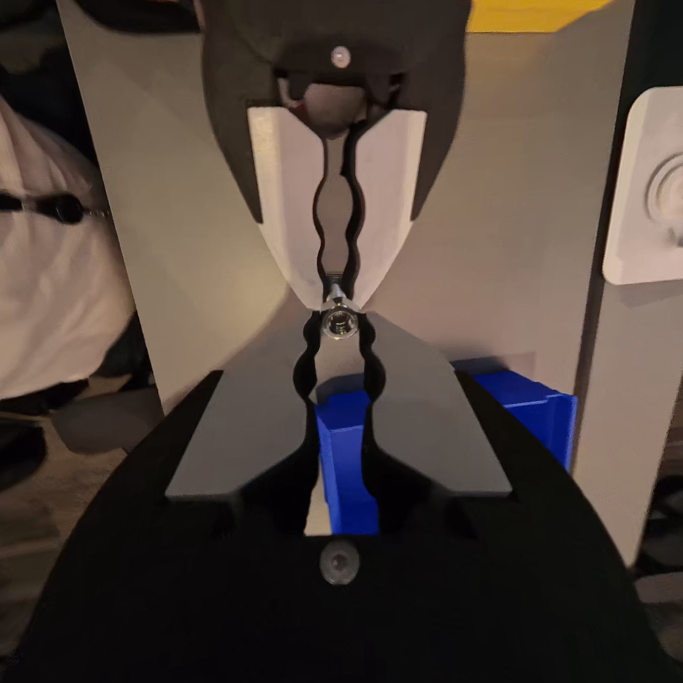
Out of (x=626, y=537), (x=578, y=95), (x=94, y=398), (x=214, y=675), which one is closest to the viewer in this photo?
(x=214, y=675)

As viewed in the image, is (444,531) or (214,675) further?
(444,531)

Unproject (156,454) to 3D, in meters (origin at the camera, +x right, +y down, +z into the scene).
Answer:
(-0.040, 0.024, 0.072)

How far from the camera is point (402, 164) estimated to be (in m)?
0.128

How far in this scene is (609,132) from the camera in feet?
1.242

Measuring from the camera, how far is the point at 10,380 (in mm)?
336

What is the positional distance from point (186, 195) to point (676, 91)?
0.570 metres

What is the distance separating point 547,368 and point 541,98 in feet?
1.114

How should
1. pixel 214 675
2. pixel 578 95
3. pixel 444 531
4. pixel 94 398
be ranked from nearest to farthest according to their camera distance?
pixel 214 675
pixel 444 531
pixel 578 95
pixel 94 398

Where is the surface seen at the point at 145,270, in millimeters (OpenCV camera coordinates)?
(-221, -82, 373)

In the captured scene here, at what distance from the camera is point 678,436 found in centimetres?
150.1

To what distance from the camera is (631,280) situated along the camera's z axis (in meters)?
0.441

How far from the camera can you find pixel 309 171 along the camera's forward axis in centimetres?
12.7

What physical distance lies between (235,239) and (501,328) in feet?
1.178

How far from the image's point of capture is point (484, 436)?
0.249 ft

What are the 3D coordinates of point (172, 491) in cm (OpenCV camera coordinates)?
(-3.3, 2.9, 6.5)

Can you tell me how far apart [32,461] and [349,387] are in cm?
65.0

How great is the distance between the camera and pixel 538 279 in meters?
0.429

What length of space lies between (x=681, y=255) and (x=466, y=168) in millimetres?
330

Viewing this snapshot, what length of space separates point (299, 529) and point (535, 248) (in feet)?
1.669

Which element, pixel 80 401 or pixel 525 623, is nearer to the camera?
pixel 525 623

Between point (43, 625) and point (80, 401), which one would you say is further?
point (80, 401)

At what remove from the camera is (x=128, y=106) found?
0.321 m
